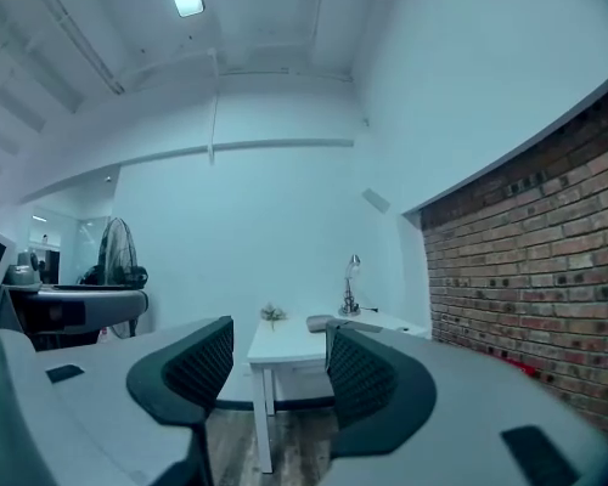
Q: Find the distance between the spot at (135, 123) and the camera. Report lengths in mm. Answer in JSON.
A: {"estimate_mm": 1169}
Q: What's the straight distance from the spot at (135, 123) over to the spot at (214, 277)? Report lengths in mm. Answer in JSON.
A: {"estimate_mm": 1814}
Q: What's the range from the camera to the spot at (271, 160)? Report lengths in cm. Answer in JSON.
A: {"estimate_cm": 135}
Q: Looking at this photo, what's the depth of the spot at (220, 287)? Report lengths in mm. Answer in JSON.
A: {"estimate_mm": 1169}
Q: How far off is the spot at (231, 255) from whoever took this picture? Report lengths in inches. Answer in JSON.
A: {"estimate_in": 48}
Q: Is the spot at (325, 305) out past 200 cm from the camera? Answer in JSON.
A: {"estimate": false}
